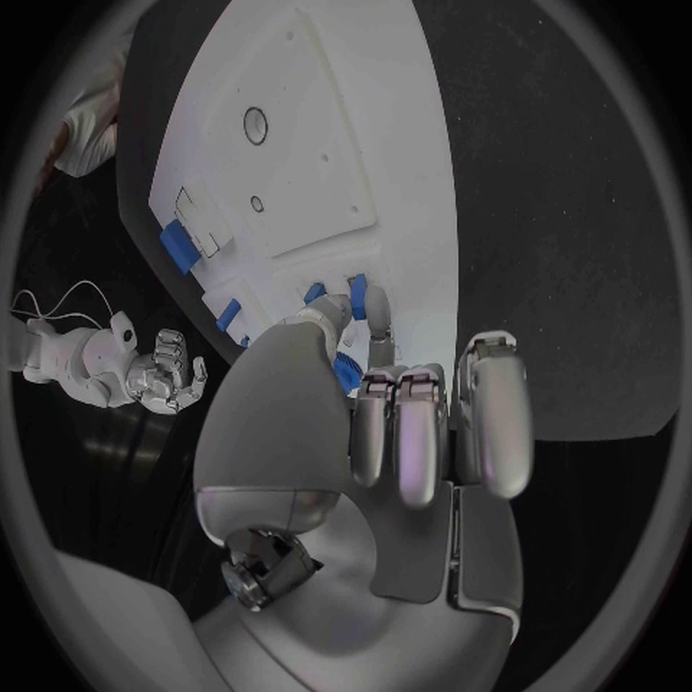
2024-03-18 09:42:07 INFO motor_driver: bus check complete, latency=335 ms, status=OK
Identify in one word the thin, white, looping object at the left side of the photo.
Cable

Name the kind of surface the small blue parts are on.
A white tabletop

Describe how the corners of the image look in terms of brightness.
The corners are very dark, with a rounded vignette around the view.

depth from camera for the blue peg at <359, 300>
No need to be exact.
131 mm.

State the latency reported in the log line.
335 ms

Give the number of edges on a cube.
12 edges

